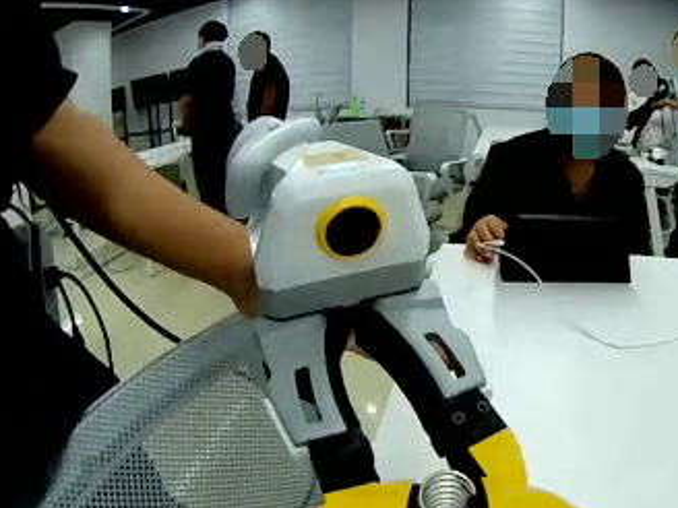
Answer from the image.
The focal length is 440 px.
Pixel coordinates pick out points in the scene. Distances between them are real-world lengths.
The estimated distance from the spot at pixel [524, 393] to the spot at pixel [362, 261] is 32.1 centimeters.
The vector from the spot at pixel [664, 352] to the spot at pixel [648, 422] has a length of 15.1 centimeters.
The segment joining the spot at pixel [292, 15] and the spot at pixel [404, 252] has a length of 539.8 centimeters.
